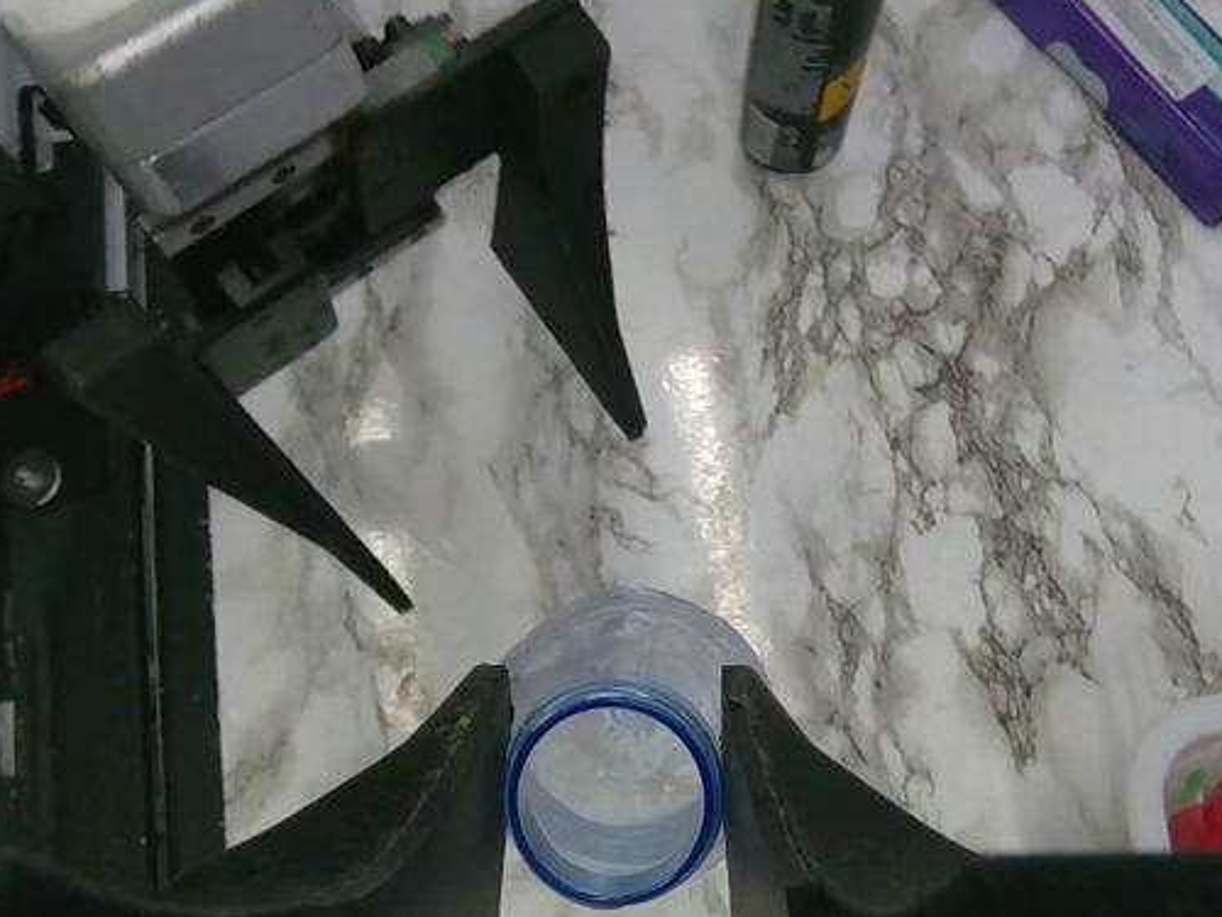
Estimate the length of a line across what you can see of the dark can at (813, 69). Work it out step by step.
Real span ≈ 5.2 cm
Edge pixels: (749, 61), (861, 75)
Apparent span = √((861 − 749)² + (75 − 61)²) = 113 px
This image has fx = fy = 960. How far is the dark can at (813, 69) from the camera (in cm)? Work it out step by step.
Distance from the camera = focal length × real span ÷ apparent span = 960 × 5.2 ÷ 113 = 44.2 cm
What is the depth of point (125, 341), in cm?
18.3
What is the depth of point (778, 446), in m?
0.483
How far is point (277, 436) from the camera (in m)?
0.488
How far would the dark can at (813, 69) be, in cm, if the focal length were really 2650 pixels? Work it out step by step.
Distance from the camera = focal length × real span ÷ apparent span = 2650 × 5.2 ÷ 113 = 121.9 cm
